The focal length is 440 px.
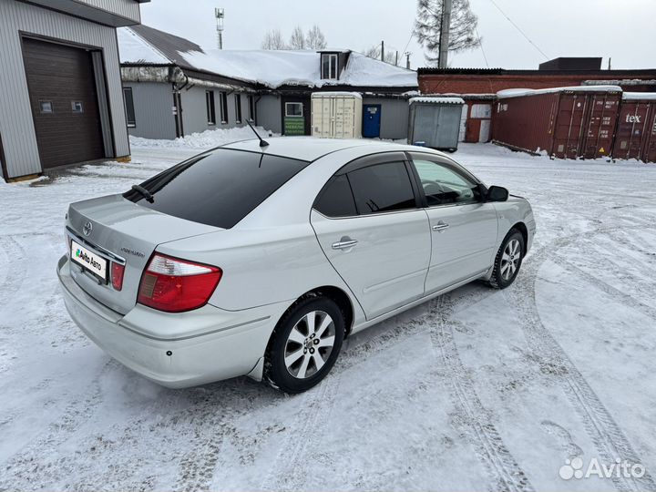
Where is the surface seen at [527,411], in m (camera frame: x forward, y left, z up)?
(2.81, -1.27, -1.05)

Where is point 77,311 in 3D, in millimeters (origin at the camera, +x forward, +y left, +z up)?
(2736, 1540, -401)

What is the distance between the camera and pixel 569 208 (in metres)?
9.33

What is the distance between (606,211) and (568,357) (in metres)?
6.95

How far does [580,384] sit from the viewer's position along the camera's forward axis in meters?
3.10

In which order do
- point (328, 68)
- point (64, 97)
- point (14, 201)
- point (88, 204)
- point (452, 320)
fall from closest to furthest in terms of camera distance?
point (88, 204)
point (452, 320)
point (14, 201)
point (64, 97)
point (328, 68)

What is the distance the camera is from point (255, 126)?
30.1m

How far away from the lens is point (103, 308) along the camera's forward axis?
255 centimetres

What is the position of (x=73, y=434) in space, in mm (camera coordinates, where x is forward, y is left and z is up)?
(2510, 1438, -1063)

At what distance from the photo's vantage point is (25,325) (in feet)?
12.2

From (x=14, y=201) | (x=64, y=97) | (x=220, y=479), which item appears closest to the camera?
(x=220, y=479)

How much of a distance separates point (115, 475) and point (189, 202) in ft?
5.13

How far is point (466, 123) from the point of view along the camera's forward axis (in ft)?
84.0

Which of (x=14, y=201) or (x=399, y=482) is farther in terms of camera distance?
(x=14, y=201)

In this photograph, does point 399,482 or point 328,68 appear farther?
point 328,68

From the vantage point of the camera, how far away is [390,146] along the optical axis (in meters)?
3.61

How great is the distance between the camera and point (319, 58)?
3070 cm

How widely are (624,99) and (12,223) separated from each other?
65.8ft

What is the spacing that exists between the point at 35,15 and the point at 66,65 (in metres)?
1.65

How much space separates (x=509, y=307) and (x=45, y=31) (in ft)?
38.9

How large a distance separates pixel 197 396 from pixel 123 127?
513 inches

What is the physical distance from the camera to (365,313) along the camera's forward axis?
321cm
